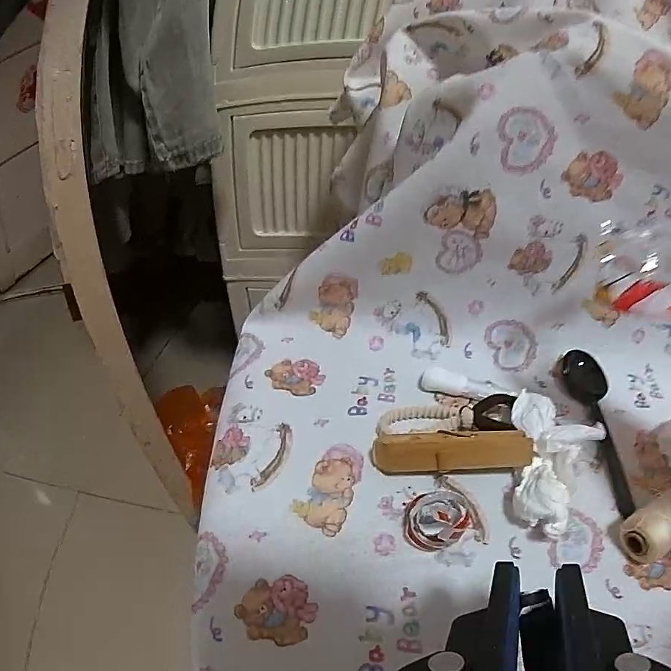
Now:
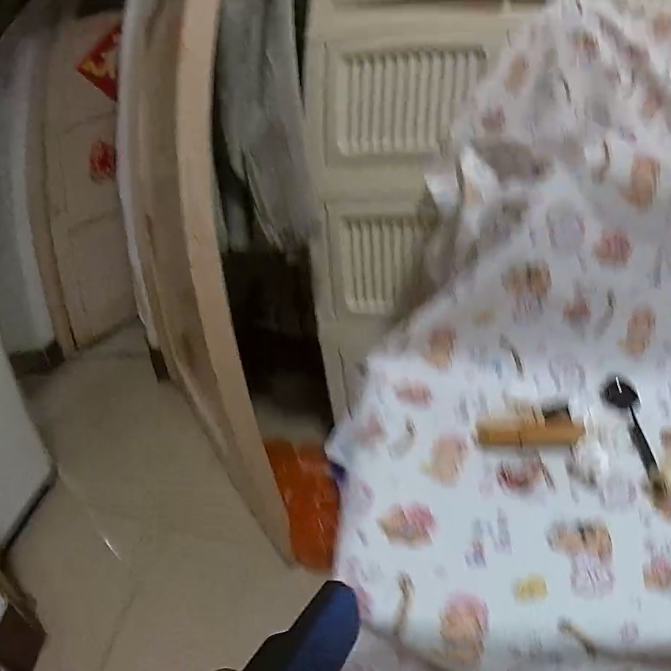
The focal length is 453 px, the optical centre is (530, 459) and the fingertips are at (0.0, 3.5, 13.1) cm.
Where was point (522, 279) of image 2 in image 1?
[454, 210]
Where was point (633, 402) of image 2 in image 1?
[600, 395]
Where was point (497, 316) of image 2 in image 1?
[415, 263]
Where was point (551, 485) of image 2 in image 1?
[481, 536]
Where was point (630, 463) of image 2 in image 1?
[596, 498]
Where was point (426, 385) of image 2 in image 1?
[313, 361]
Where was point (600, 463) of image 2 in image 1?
[555, 503]
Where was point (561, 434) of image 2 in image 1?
[499, 457]
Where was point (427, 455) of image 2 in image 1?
[305, 481]
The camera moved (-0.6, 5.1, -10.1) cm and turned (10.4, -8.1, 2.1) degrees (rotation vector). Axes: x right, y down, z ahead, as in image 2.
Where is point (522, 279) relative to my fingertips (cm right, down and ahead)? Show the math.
Same point in image 1: (454, 210)
Lens distortion: too large to triangulate
Depth ≈ 32.5 cm
Right of the camera ≈ -0.6 cm
Down from the camera ≈ -13.6 cm
Offset = (right, down, depth) - fingertips = (-0.6, -13.6, 32.5) - (0.0, 3.5, 13.1) = (-0.6, -17.1, 19.4) cm
Is that point where the fingertips would close? no
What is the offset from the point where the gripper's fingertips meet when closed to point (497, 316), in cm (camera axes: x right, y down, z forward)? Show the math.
Same point in image 1: (415, 263)
Lens distortion: too large to triangulate
Depth ≈ 34.8 cm
Right of the camera ≈ -2.6 cm
Down from the camera ≈ -11.4 cm
Offset = (right, down, depth) - fingertips = (-2.6, -11.4, 34.8) - (0.0, 3.5, 13.1) = (-2.6, -14.9, 21.7) cm
Is that point where the fingertips would close? no
